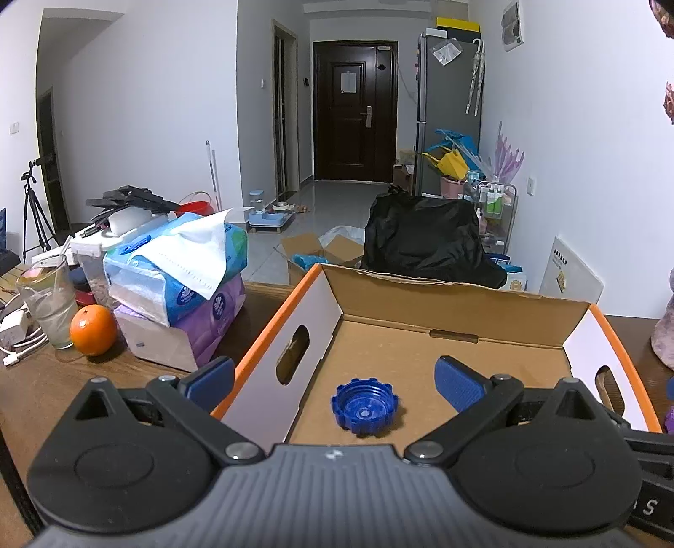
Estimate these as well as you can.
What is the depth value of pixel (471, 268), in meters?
1.189
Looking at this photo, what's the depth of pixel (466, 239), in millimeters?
1244
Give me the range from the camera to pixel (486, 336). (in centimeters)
32.9
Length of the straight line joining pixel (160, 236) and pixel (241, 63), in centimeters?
252.4
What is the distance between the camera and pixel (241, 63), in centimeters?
202.3
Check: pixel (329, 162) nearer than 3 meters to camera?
No.
